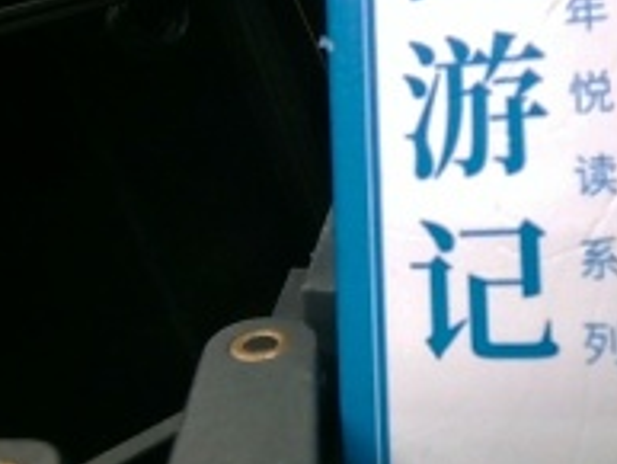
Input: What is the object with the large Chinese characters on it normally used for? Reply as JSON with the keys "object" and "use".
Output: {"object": "book", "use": "reading"}
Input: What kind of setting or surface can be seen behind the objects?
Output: The background is too dark to make out a clear setting or surface.
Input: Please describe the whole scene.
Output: A white book cover with a blue edge and blue Chinese characters fills the right side of the view. To its left is a dark grey part with a brass-coloured ring set into a hole, probably part of the gripper. The rest of the background is almost black.
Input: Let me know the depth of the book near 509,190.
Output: 6.7cm, roughly.
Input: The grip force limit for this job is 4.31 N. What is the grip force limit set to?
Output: 4.31 N
